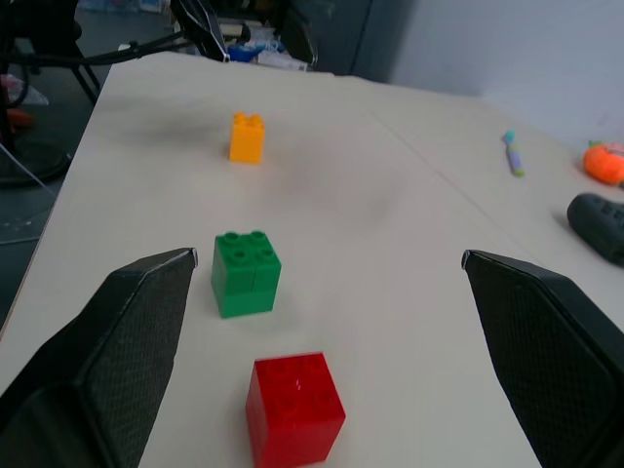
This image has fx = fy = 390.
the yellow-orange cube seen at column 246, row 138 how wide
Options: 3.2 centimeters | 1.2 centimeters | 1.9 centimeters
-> 3.2 centimeters
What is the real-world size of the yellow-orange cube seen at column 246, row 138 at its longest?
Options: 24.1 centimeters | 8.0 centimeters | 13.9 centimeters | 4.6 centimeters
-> 4.6 centimeters
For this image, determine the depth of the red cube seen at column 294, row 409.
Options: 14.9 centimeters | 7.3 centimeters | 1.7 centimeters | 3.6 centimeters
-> 14.9 centimeters
